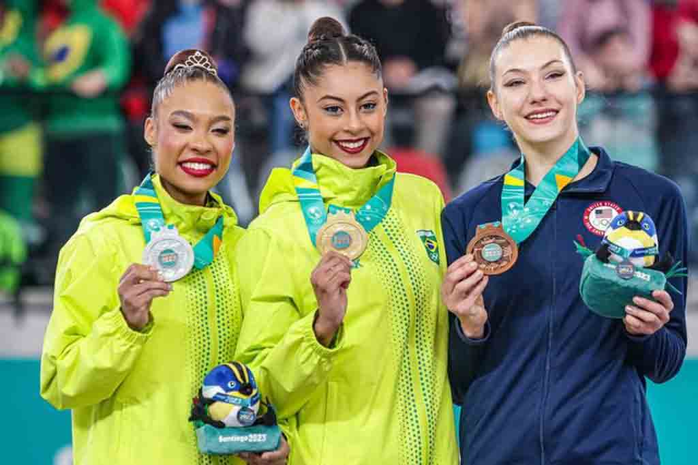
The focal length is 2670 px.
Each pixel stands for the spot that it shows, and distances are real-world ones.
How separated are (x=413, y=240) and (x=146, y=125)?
917 mm

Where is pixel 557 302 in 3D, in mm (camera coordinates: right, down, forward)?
(572, 191, 7297)

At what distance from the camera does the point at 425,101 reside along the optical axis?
14125mm

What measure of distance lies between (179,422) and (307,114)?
3.46ft

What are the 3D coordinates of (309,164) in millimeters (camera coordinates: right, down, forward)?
(-113, -195, 7680)

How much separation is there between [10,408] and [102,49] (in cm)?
288

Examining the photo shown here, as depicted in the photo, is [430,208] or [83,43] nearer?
[430,208]

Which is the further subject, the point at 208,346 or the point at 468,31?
the point at 468,31

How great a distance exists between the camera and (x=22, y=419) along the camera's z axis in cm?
1277

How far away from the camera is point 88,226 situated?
24.9ft

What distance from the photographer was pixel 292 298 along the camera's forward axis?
24.3ft

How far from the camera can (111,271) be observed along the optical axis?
740 cm

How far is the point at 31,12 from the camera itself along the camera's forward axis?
1548cm

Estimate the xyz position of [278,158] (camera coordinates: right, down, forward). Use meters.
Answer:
(-0.37, -0.39, 13.96)

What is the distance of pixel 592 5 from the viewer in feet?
50.7

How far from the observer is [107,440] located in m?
7.33

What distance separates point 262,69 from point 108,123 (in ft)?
5.00

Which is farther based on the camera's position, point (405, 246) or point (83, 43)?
point (83, 43)

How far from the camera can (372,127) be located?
25.2 ft

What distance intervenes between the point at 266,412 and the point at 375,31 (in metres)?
8.03

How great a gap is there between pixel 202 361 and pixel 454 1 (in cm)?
837
